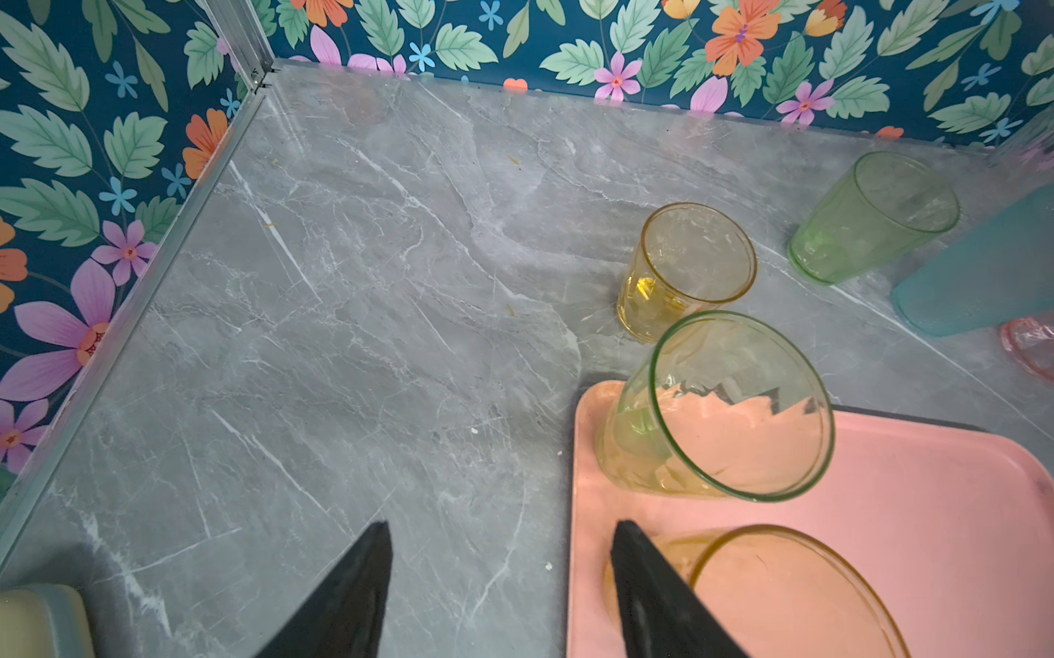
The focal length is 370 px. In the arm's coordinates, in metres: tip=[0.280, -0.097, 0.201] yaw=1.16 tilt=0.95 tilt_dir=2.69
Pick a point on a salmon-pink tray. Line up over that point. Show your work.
Salmon-pink tray: pixel (931, 503)
Where the gripper would land: (485, 543)
Error right in the image ≈ 0.350 m
Error up in the image ≈ 0.024 m
Image right, in the arm's axes = (cos(yaw), sin(yaw)) = (cos(1.16), sin(1.16)) = (0.399, 0.917)
Image up, in the arm's axes = (-sin(yaw), cos(yaw)) = (-0.917, 0.399)
Move = error right · image right + error up · image up = 0.350 · (0.399, 0.917) + 0.024 · (-0.917, 0.399) = (0.118, 0.331) m
Goal = tip + move = (0.280, -0.097) + (0.118, 0.331) = (0.398, 0.234) m
Length of the move = √(0.118² + 0.331²) = 0.351 m
Lined up before moving (within 0.02 m)? 0.351 ≥ 0.02, so no
